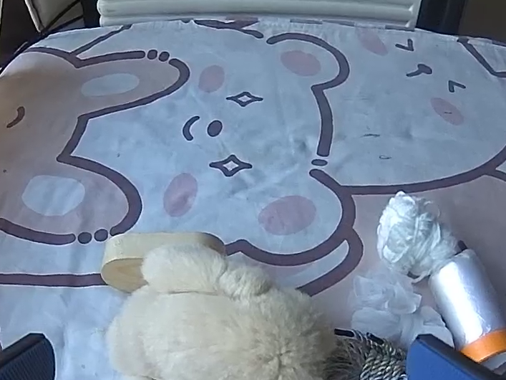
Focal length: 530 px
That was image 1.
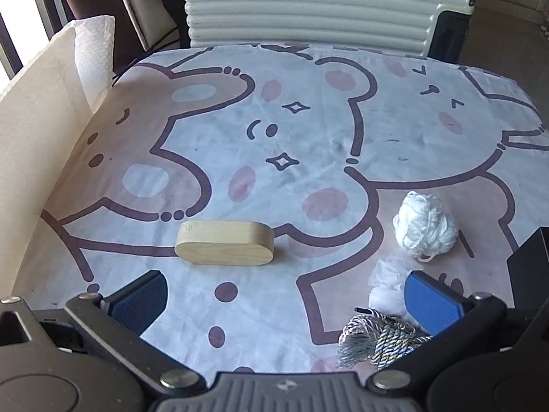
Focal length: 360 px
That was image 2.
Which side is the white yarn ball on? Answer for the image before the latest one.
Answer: Right.
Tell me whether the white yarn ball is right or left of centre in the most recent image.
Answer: Right.
